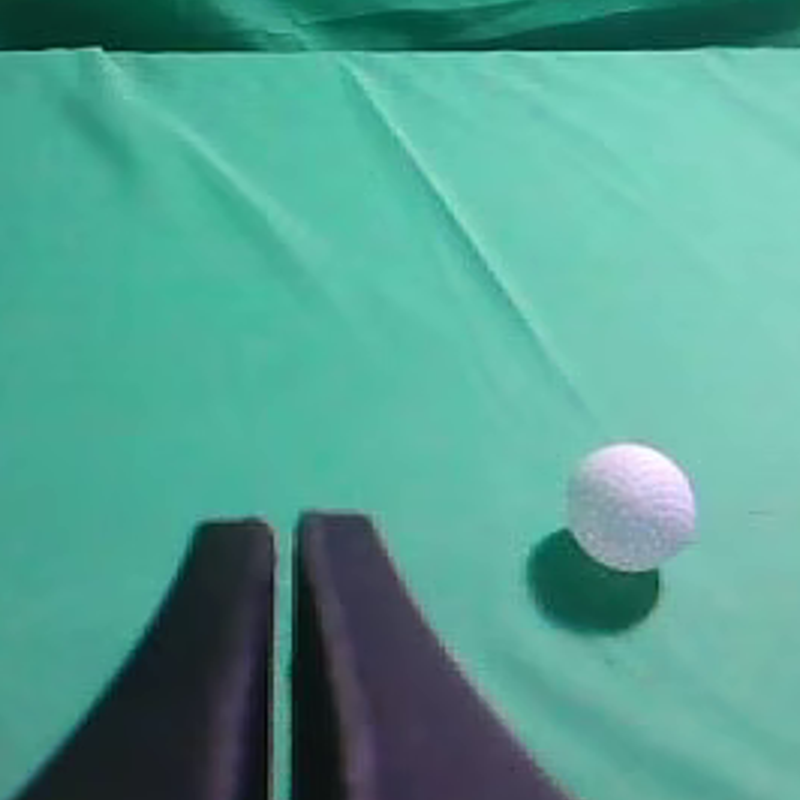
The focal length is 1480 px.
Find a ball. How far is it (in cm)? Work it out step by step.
Pixel: (633, 500)
Edge pixels: (569, 508), (696, 508)
Size in the image = 696 − 569 = 127 px
True size ≈ 3.9 cm
Distance from the camera = focal length × true size ÷ size in the image = 1480 × 3.9 ÷ 127 = 45.4 cm
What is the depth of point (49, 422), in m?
0.51
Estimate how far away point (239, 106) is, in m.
0.72
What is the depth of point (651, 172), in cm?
71.9
